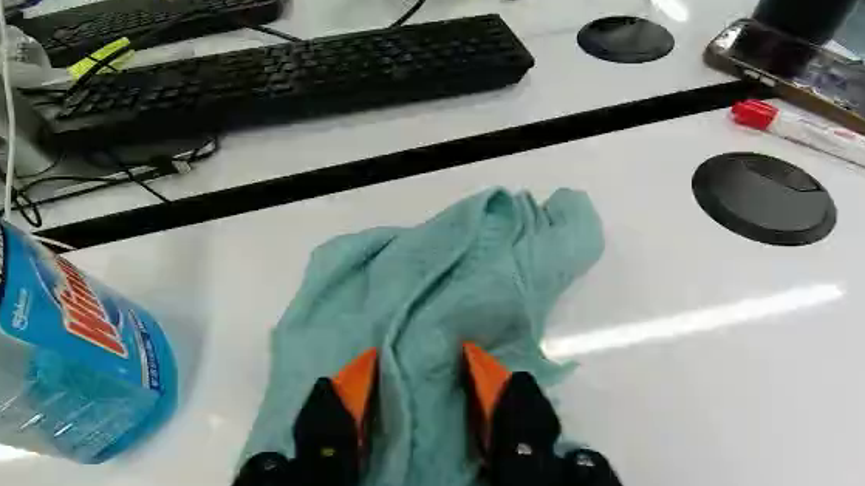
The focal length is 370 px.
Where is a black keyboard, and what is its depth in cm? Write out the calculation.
Location: (294, 85)
Edges: (56, 117), (523, 45)
Apparent span = √((523 − 56)² + (117 − 45)²) = 473 px
True span ≈ 42.5 cm
Distance = focal length × true span ÷ apparent span = 370 × 42.5 ÷ 473 = 33.2 cm
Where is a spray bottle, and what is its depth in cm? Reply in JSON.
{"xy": [78, 349], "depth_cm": 15.9}
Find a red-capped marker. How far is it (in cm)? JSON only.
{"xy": [819, 138], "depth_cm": 26.5}
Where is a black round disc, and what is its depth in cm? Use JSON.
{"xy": [765, 198], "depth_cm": 25.0}
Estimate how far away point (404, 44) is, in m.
0.35
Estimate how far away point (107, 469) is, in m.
0.20
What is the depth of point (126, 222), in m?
0.30
